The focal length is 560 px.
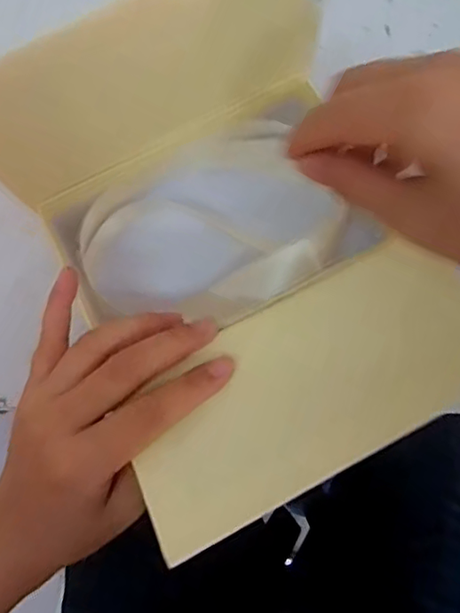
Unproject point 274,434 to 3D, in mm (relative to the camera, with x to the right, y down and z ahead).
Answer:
(18, 51, 240)

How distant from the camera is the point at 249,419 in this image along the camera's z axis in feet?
0.80

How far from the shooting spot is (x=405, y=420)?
0.742 feet

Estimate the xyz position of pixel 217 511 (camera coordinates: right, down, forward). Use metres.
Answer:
(-0.005, 0.078, 0.231)

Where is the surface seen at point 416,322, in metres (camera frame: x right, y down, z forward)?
(0.076, 0.005, 0.232)

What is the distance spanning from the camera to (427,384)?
0.23 meters

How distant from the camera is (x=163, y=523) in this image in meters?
0.23

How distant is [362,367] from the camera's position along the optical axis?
9.37 inches

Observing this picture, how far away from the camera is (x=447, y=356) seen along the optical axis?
0.23 meters

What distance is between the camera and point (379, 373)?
0.769 feet

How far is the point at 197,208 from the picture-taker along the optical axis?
322mm

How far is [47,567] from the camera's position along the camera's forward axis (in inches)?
10.60

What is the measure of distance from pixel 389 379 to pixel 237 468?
7.1 centimetres

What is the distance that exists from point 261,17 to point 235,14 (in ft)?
0.04

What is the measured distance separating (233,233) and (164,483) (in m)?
0.15
